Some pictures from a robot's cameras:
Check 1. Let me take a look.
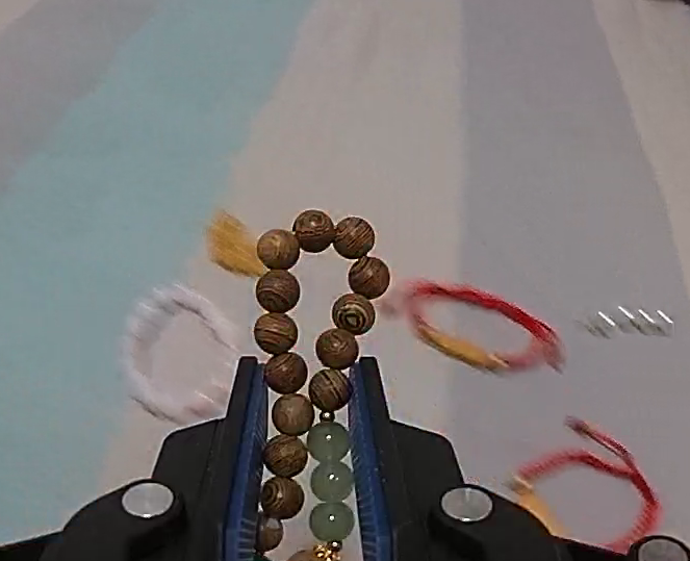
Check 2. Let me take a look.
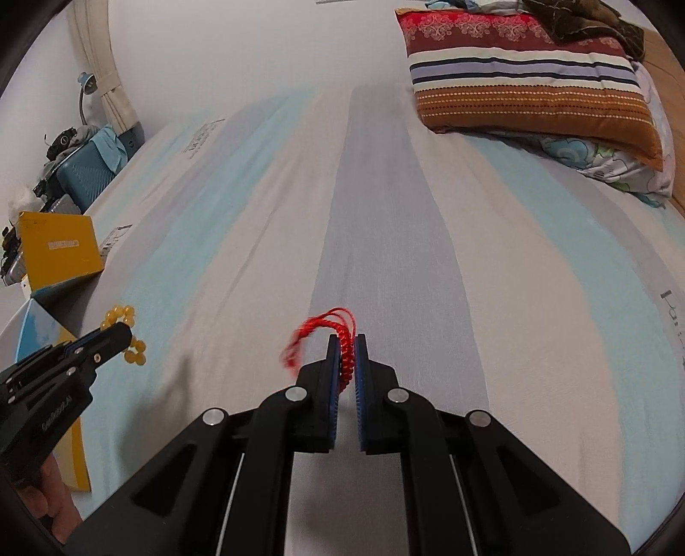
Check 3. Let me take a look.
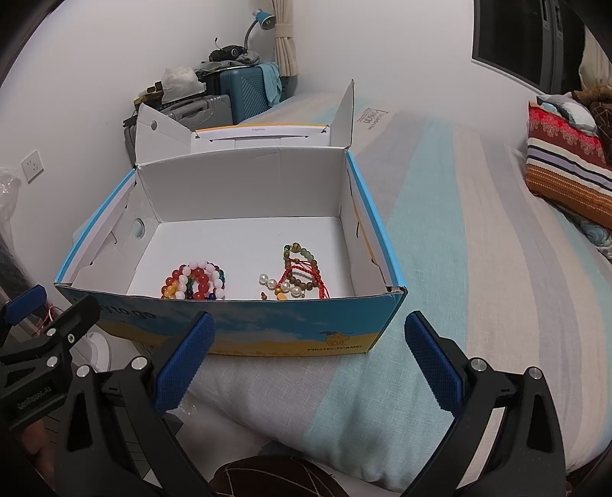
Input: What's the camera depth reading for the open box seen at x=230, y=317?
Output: Its depth is about 15.2 cm.
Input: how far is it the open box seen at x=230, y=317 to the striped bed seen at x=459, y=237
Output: I get 38.5 cm.
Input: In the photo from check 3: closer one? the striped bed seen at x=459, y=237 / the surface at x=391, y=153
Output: It looks like the striped bed seen at x=459, y=237 is nearer.
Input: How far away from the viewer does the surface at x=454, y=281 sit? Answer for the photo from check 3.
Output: Roughly 28.8 cm.
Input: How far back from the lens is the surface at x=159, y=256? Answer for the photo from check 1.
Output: The camera is 35.6 cm from the surface at x=159, y=256.
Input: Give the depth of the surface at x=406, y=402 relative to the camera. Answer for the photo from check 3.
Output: That's 18.6 cm.
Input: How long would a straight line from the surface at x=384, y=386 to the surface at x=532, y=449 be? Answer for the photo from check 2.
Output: About 16.4 cm.
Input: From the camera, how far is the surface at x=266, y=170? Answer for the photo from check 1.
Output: 41.1 cm, roughly.
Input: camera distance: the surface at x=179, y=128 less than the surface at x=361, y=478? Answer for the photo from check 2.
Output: no
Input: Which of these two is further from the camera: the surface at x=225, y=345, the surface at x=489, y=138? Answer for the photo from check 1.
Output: The surface at x=489, y=138 lies farther out.
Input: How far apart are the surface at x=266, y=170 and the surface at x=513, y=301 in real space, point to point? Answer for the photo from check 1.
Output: Best guess: 17.9 cm.
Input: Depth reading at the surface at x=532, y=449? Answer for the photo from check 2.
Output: Somewhere near 13.3 cm.
